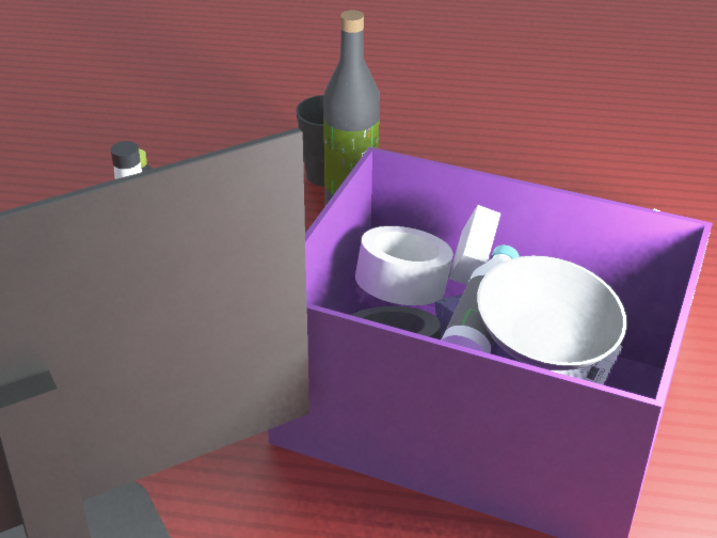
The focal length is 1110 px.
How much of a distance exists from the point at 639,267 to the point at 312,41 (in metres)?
0.938

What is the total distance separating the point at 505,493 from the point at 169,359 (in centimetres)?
38.5

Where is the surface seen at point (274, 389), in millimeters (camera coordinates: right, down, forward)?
(-84, 120, 1105)

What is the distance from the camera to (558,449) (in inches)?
42.81

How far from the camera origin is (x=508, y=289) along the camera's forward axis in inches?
46.92

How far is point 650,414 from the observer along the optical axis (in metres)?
1.016

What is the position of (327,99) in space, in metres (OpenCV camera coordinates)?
(-0.042, -0.227, 1.490)

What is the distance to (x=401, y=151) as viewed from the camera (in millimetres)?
1737

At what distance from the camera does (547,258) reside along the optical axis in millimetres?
1195

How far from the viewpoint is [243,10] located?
6.958ft

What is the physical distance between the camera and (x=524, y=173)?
66.56 inches

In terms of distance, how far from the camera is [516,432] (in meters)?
1.096

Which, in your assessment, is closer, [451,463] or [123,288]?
[123,288]

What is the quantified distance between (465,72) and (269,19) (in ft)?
1.334

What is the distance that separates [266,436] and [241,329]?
26.7cm

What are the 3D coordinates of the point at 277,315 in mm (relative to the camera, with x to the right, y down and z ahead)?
(-76, 44, 1049)

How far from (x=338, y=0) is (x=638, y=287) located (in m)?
1.073

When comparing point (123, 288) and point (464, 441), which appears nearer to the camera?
point (123, 288)

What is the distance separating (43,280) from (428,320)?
1.581 ft

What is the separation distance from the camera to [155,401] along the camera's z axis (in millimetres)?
1033
